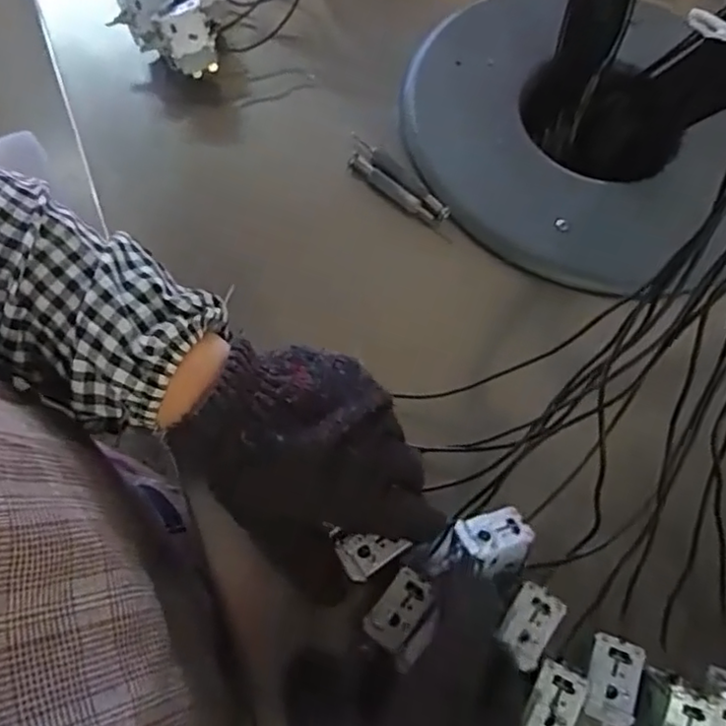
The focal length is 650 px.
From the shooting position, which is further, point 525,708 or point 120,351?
point 525,708

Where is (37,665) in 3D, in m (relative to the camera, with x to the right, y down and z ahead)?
(-0.111, 0.103, 0.214)

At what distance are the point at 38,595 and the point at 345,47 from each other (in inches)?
20.30

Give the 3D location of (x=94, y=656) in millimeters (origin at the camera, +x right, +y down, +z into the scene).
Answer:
(-98, 106, 230)

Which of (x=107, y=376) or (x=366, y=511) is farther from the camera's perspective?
(x=366, y=511)

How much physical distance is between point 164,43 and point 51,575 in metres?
0.41

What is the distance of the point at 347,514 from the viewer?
0.31m

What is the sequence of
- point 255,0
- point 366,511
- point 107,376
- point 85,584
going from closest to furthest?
point 85,584 < point 107,376 < point 366,511 < point 255,0

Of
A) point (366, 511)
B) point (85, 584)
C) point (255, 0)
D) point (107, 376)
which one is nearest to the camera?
point (85, 584)

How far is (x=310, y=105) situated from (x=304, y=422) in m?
0.32

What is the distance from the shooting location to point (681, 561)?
0.46 meters

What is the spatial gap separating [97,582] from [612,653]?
0.25 metres

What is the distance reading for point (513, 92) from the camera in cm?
53.7

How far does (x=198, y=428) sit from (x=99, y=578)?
79mm

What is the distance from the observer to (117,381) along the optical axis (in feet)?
0.94

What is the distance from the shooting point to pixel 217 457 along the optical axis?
298 millimetres

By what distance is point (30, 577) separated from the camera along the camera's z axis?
0.22m

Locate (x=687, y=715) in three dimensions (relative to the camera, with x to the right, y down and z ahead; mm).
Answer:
(154, 170, 337)

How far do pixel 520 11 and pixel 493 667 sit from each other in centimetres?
52.0

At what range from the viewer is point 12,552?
0.701 feet

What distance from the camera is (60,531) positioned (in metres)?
0.23

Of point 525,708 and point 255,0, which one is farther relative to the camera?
point 255,0

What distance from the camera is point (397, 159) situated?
49.9cm
